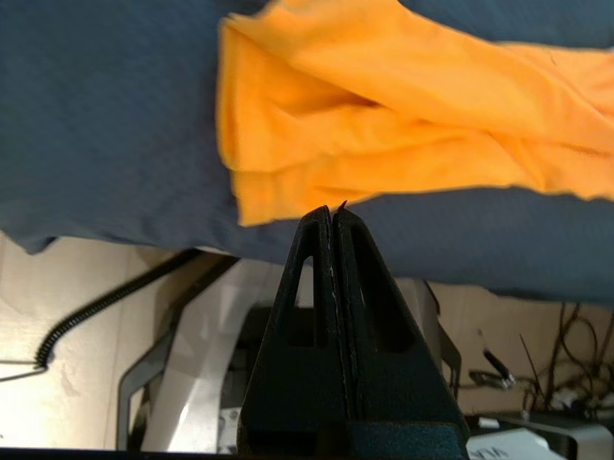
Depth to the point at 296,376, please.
Its depth is about 7.8 centimetres.

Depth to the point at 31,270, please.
Its depth is about 73.9 centimetres.

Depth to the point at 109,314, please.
Its depth is about 79.9 centimetres.

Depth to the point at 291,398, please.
Its depth is about 7.4 centimetres.

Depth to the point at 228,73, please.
Its depth is about 21.5 centimetres.

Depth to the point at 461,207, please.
Its depth is about 32.6 centimetres.

